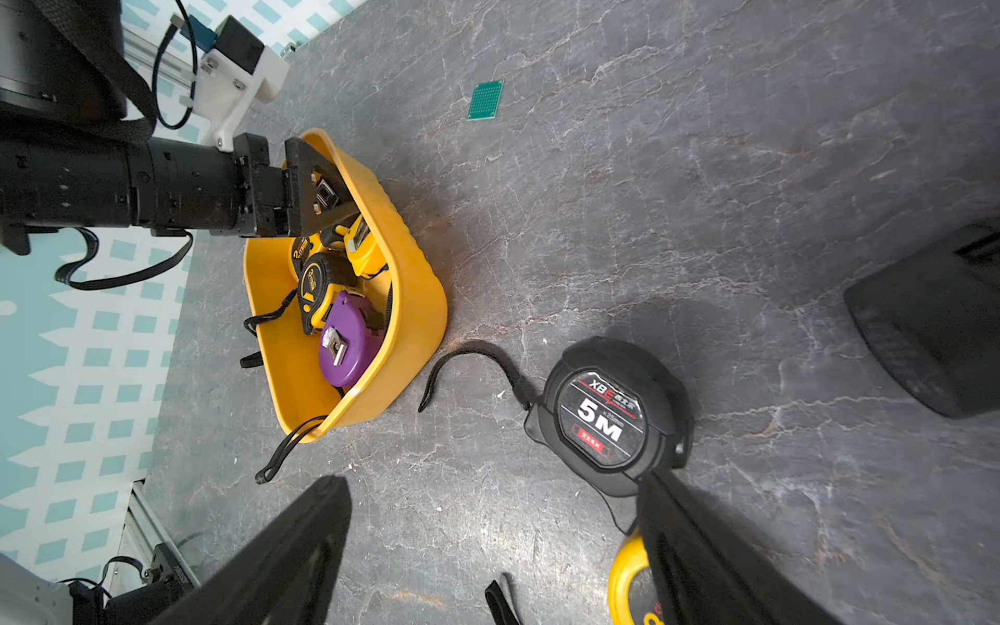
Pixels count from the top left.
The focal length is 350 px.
Should the gripper go up or down in the onboard camera view so it's aimed squarely at the green chip? up
How far in front of the tool tip does the green chip sit along the tool axis, ignoring sideways offset (centimeters)? Leave out the unit. 26.9
how far till the fingertips are even with the black tape measure located at (609, 415)
(Unit: centimeters) Leave out the unit. 6.1
Is the black tape measure located at (609, 415) positioned to the left or right of the gripper in this frame? right
